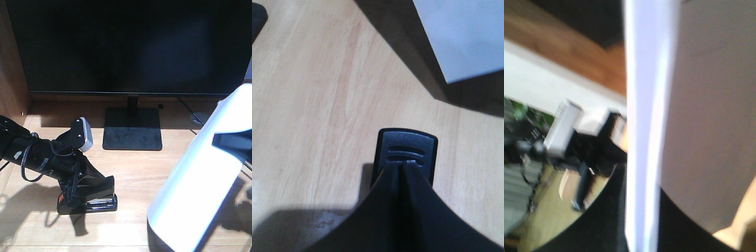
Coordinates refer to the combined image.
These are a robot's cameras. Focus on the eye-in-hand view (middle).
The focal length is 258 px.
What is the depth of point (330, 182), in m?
0.206
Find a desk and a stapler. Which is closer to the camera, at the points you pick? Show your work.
Desk: at (317, 105), depth: about 22.9 cm
Stapler: at (407, 149), depth: about 12.5 cm
Depths: 12.5 < 22.9
Answer: stapler
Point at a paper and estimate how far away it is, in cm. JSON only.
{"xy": [489, 36], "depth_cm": 18.4}
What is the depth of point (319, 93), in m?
0.234
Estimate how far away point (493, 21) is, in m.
0.174
